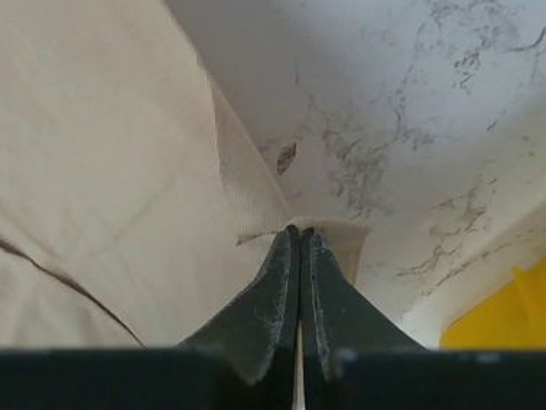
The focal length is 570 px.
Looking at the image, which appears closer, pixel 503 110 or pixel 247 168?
pixel 503 110

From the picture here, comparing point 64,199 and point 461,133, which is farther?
point 64,199

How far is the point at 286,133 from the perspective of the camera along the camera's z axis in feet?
0.686

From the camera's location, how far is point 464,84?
18.8 cm

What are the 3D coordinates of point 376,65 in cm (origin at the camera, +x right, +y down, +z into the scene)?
(3.6, -4.8, 19.1)

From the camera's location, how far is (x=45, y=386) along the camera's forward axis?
0.113 feet

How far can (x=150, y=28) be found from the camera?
19.4cm

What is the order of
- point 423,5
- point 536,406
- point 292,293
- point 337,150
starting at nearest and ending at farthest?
point 536,406 < point 292,293 < point 423,5 < point 337,150

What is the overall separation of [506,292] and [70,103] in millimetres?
182

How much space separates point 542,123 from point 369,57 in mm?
65

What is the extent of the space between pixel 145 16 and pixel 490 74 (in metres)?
0.120

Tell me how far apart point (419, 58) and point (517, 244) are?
82 mm

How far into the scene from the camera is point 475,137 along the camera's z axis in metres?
0.196

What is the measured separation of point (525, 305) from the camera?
0.184 m

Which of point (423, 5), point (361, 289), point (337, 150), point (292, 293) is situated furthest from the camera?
point (361, 289)

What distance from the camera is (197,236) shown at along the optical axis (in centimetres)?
23.0

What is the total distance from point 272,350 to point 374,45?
137mm

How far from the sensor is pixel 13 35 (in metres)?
0.206

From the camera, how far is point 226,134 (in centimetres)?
20.8

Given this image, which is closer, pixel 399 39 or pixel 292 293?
pixel 292 293

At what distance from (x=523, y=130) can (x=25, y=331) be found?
232 millimetres

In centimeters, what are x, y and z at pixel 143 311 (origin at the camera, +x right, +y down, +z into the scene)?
(-5.6, 4.6, 25.4)

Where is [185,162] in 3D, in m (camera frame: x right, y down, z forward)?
(-0.033, -0.016, 0.216)
